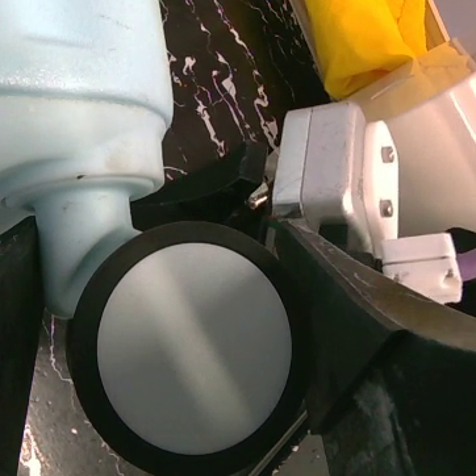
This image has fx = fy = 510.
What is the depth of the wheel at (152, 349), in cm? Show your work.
Actual span ≈ 5.2 cm
Endpoints: (67, 349), (305, 349)
Span in pixels = 305 - 67 = 238 px
Distance from the camera = focal length × actual span / span in pixels = 510 × 5.2 / 238 = 11.1 cm
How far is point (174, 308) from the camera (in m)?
0.11
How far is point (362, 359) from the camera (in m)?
0.08
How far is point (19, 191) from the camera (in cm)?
11.8
